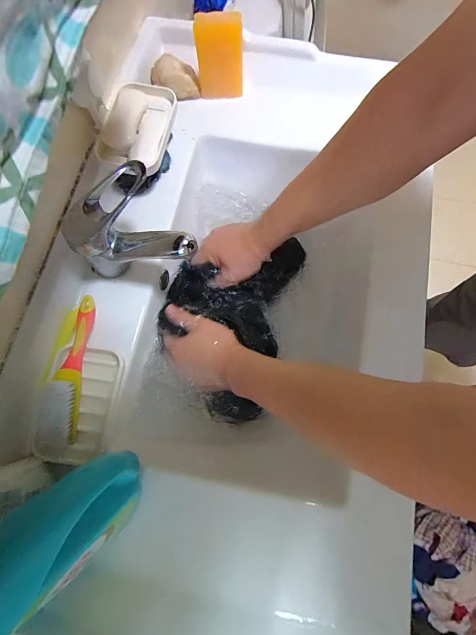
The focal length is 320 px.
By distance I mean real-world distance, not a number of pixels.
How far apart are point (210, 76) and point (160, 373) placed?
46.1 centimetres

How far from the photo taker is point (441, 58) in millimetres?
266

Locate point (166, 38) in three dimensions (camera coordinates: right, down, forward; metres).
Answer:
(-0.114, -0.445, 0.517)

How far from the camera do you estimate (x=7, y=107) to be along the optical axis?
12.3 centimetres

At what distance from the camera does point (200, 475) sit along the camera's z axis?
0.378 m

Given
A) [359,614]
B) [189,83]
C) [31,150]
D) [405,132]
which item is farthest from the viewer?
[189,83]

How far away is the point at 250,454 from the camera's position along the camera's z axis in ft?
1.335

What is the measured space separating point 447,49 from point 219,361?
1.209 feet

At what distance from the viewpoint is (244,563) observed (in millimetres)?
388

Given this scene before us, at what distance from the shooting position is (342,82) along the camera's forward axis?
0.523m

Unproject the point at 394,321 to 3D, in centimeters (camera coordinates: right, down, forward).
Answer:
(22.0, 0.5, 45.6)

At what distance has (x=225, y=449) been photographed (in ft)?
1.368

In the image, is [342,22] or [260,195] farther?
[342,22]

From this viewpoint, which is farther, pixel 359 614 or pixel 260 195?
pixel 260 195

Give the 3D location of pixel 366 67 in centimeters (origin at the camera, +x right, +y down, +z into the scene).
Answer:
(20.2, -39.4, 51.2)

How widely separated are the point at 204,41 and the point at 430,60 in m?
0.320

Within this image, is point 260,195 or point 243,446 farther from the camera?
point 260,195

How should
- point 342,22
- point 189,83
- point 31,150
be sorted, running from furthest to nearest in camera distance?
point 342,22
point 189,83
point 31,150

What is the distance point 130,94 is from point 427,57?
1.156 ft

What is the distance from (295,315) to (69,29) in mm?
432

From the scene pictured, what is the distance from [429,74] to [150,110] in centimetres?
33.4

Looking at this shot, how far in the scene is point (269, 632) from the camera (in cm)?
32.5

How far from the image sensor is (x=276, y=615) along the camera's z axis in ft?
1.100
